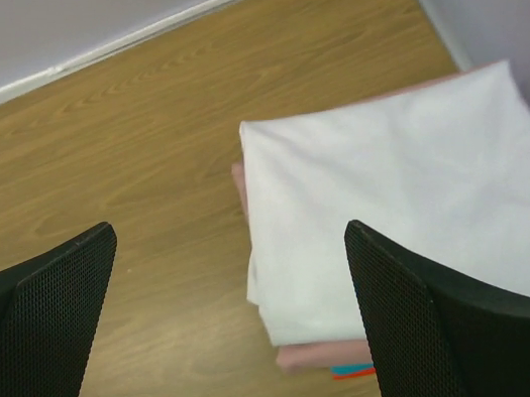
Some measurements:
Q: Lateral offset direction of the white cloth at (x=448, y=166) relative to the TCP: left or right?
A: right
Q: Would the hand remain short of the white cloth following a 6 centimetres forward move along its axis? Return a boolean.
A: true
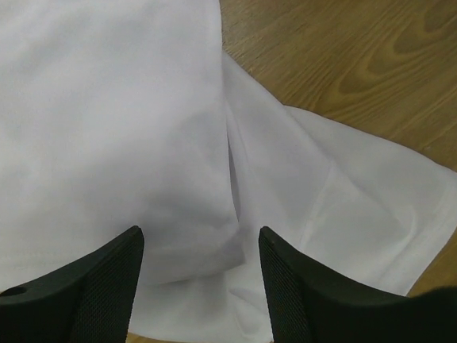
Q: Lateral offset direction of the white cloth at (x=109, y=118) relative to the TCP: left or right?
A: left
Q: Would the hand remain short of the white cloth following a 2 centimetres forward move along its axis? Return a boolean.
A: true
